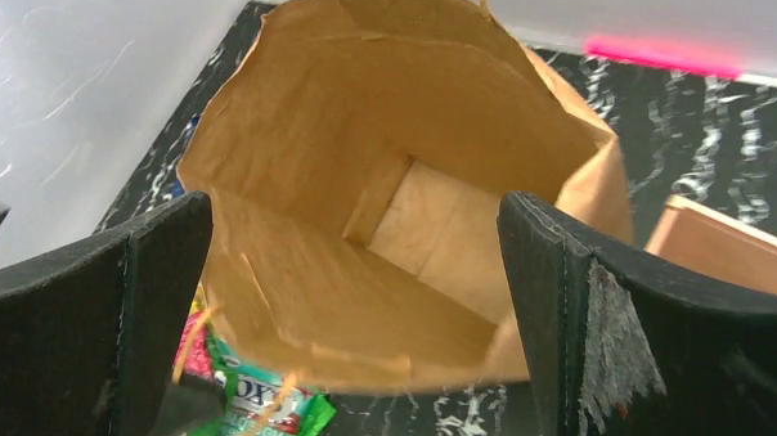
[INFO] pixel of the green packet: <247, 409>
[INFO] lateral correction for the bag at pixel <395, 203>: Right 26 mm
